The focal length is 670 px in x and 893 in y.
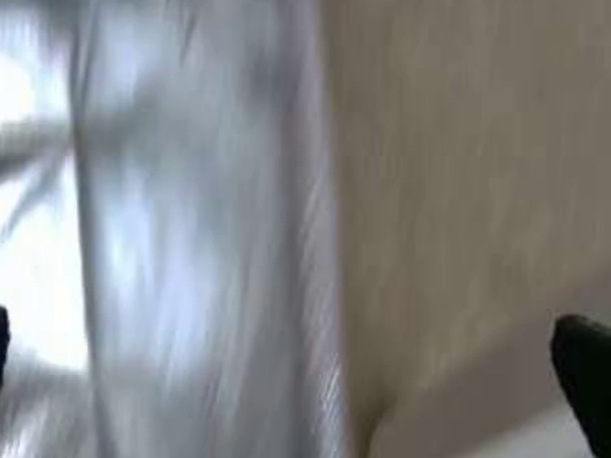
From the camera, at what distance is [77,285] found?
36.3 centimetres

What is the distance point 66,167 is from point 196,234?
8.4 centimetres

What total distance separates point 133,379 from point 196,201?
0.10m

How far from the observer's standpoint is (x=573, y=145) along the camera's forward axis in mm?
561

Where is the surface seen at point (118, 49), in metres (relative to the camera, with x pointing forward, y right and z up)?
(0.422, -0.121, 0.086)

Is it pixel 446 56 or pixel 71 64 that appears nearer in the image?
pixel 71 64

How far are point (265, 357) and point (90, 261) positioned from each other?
0.365 ft

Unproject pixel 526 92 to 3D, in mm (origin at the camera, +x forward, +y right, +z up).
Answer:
(562, 174, 80)

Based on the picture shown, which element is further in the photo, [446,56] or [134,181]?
[446,56]

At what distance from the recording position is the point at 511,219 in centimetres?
51.0

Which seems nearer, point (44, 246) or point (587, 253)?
point (44, 246)

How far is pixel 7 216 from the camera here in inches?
14.27

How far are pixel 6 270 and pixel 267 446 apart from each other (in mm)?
166

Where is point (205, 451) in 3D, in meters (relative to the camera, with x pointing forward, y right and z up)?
(0.358, -0.056, -0.093)

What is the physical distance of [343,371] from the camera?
1.361 ft

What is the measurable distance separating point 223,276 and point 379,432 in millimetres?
118

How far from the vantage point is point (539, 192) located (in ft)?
1.74

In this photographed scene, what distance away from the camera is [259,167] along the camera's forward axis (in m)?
0.43

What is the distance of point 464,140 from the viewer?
0.52 metres

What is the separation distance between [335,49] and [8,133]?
0.24 meters

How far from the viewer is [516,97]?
55.5 cm
